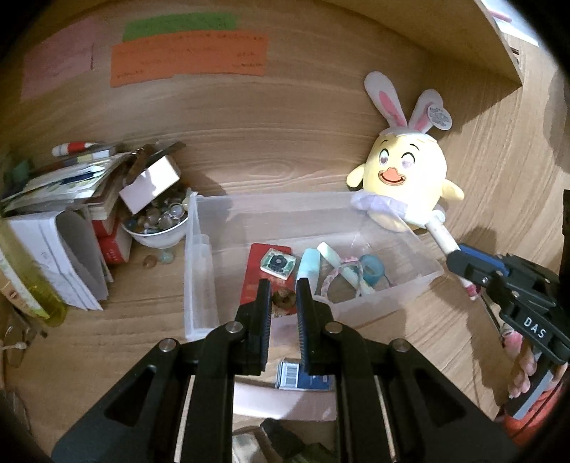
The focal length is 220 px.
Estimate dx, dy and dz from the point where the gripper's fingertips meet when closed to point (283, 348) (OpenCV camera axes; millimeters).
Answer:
(-1, 81, 62)

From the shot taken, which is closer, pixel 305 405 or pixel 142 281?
pixel 305 405

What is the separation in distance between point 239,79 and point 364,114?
0.726 feet

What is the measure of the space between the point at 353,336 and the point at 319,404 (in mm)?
130

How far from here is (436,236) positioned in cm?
15.2

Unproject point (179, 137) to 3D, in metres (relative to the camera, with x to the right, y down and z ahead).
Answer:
(-0.144, -0.127, 0.254)

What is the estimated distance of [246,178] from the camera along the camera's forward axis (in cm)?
33.6

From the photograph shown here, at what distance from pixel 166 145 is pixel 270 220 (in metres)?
0.179

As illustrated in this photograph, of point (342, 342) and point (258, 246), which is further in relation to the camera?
point (258, 246)

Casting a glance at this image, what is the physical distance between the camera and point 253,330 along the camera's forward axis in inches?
3.07

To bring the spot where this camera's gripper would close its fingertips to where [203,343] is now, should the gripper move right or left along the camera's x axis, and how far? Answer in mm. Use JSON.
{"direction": "left", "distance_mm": 29}

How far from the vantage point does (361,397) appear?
0.145 ft

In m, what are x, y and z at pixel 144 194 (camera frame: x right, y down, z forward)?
(-0.159, -0.041, 0.209)

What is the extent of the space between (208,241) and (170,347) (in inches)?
8.36

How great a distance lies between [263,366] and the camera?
2.64 inches

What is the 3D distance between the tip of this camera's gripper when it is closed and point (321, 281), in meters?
0.140

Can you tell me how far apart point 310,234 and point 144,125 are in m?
0.284

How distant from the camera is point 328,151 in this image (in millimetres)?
358

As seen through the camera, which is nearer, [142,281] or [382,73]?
[142,281]

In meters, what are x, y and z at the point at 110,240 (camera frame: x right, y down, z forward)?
(-0.201, 0.011, 0.193)

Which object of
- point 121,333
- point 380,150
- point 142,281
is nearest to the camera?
point 121,333

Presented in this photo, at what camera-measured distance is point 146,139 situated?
23.4 cm

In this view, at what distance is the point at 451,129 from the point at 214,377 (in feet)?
1.496

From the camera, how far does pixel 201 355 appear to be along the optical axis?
2.40 inches

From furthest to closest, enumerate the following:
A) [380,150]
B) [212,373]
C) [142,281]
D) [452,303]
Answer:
[380,150], [452,303], [142,281], [212,373]

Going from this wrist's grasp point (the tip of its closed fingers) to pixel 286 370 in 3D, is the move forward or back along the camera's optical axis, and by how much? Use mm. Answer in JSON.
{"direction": "forward", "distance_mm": 39}

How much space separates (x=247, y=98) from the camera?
25.5 cm
